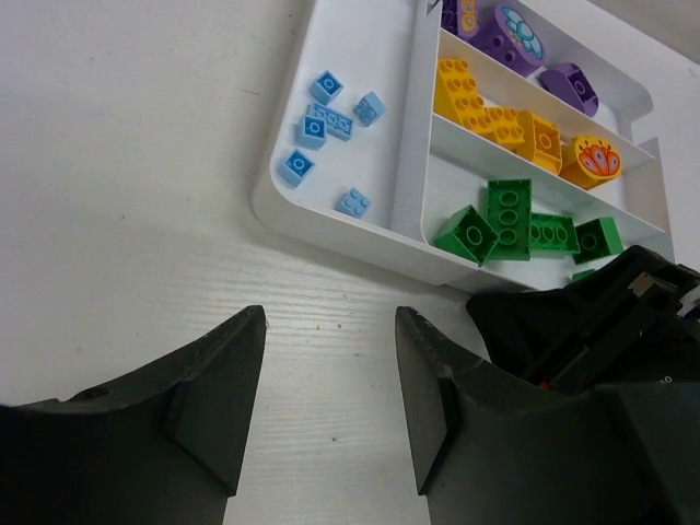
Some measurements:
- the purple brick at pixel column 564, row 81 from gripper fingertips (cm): 37
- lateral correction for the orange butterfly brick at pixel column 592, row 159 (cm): 21 to the right
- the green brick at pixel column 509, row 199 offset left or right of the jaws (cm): 12 to the right
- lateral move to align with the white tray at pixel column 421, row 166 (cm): 5 to the right
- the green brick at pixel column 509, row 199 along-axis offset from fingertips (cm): 16
